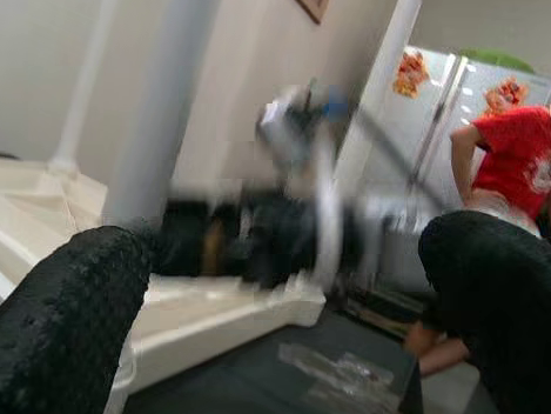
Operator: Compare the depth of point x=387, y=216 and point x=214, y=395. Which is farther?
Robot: point x=214, y=395
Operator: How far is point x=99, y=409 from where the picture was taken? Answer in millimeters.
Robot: about 72 millimeters
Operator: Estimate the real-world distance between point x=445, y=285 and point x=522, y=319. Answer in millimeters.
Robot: about 21 millimeters
